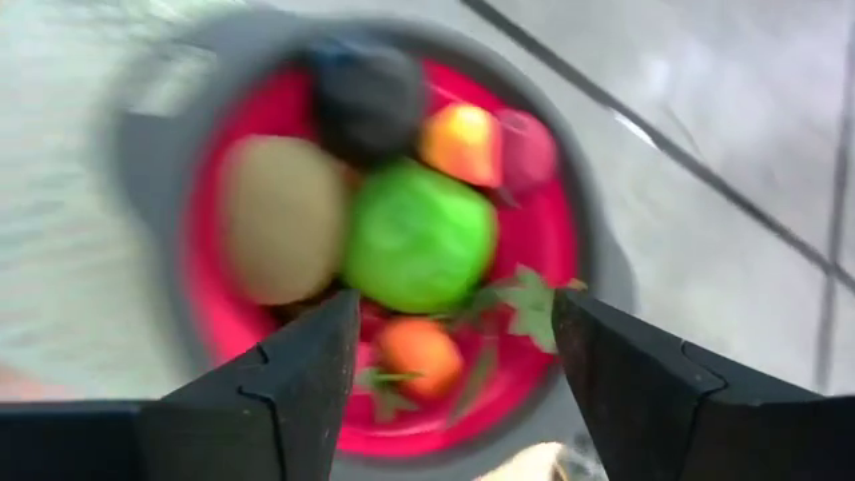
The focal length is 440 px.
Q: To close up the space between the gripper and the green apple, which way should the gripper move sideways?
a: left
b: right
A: a
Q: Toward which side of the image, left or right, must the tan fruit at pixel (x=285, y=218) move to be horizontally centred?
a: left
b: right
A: b
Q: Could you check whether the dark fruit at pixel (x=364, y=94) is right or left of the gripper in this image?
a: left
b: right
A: a
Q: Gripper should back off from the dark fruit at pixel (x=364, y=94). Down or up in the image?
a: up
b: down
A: b
